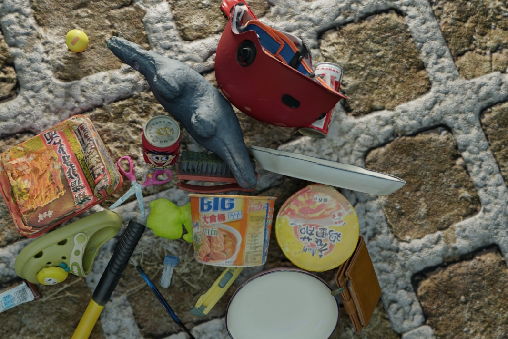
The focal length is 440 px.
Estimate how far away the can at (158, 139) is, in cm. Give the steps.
Endpoints: (161, 115), (161, 169)
Physical span ≈ 9.5 cm
Span in pixels = 169 - 115 = 54 px
Depth = focal length * physical span / span in pixels = 440 * 9.5 / 54 = 77.4 cm
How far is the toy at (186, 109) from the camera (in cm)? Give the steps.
Endpoints: (112, 36), (256, 182)
Physical span ≈ 35.4 cm
Span in pixels = sqrt((256 - 112)^2 + (182 - 36)^2) = 205 px
Depth = focal length * physical span / span in pixels = 440 * 35.4 / 205 = 76.0 cm
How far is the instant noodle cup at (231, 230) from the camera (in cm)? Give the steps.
Endpoints: (192, 226), (271, 226)
Physical span ≈ 13.3 cm
Span in pixels = 271 - 192 = 79 px
Depth = focal length * physical span / span in pixels = 440 * 13.3 / 79 = 74.1 cm
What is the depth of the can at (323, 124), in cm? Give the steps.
Endpoints: (332, 62), (311, 137)
Physical span ≈ 14.4 cm
Span in pixels = sqrt((332 - 311)^2 + (137 - 62)^2) = 78 px
Depth = focal length * physical span / span in pixels = 440 * 14.4 / 78 = 81.2 cm
